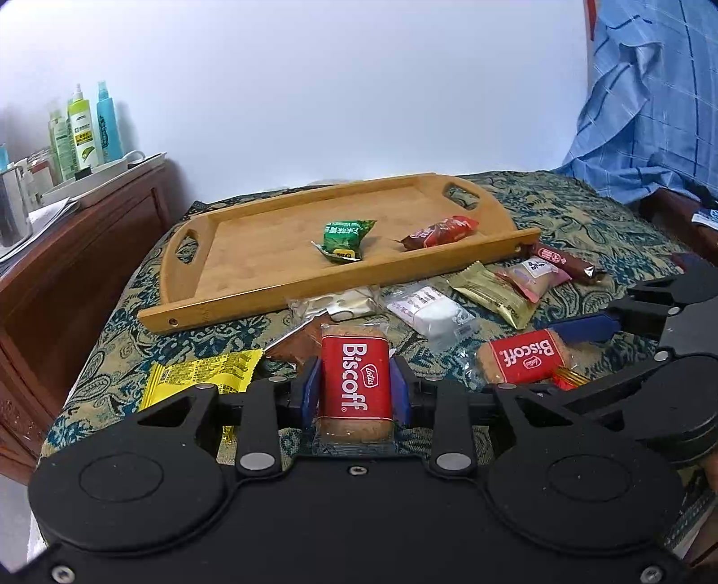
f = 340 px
which one closer to camera, the spot at pixel (199, 380) or the spot at pixel (488, 201)?
(A) the spot at pixel (199, 380) (B) the spot at pixel (488, 201)
(A)
Need to know the nearer one: the spot at pixel (286, 364) or the spot at pixel (289, 488).
(A) the spot at pixel (286, 364) (B) the spot at pixel (289, 488)
(B)
Distance of the spot at pixel (365, 388) from the lens?
(A) 0.09 m (B) 0.14 m
(B)
